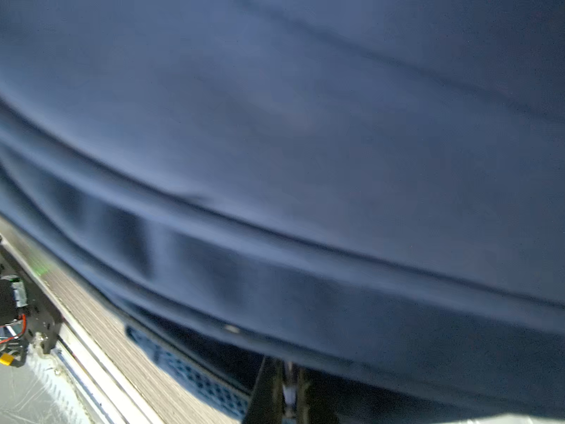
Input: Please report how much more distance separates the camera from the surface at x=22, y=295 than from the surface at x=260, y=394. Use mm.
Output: 315 mm
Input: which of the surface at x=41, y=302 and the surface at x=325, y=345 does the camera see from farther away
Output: the surface at x=41, y=302
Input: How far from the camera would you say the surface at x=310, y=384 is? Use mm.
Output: 70 mm
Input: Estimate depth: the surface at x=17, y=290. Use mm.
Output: 382 mm
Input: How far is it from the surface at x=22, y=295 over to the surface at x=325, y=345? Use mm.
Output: 510 mm
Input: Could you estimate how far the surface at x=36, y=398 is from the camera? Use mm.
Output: 396 mm
